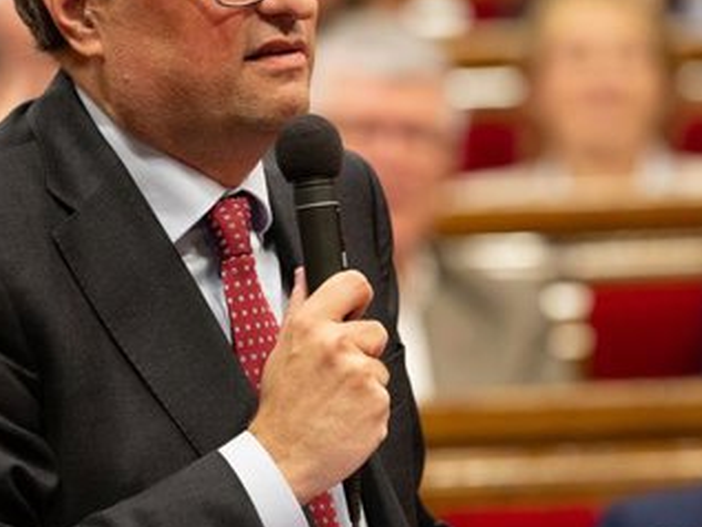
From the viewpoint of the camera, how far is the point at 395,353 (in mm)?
3087

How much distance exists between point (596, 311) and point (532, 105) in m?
1.25

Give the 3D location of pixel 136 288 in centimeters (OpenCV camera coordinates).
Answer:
(-12, 1, 289)

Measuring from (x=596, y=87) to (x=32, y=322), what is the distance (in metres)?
5.62

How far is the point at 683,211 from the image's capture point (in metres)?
7.70

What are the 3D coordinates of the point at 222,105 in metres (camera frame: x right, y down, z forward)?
(-0.07, -0.09, 2.87)

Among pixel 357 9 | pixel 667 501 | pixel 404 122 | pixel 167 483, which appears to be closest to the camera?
pixel 167 483

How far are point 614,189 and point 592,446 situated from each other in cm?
239

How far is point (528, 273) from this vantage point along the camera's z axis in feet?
24.2

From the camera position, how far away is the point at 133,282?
2.89 m

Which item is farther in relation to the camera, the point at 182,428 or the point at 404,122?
the point at 404,122

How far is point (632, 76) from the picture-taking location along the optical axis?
8408 millimetres

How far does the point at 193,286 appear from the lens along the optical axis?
114 inches

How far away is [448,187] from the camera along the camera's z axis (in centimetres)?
807

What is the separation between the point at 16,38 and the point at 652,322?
1.28 metres

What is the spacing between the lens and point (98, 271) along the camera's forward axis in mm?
2885

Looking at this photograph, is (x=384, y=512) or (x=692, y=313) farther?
(x=692, y=313)

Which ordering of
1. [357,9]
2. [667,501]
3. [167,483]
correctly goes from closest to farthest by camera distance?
1. [167,483]
2. [667,501]
3. [357,9]

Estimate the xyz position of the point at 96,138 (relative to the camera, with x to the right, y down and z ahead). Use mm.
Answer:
(-142, -70, 2970)

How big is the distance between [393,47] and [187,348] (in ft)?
13.4

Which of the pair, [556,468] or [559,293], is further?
[559,293]

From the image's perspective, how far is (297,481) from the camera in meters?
2.73

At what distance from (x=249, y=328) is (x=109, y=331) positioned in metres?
0.11
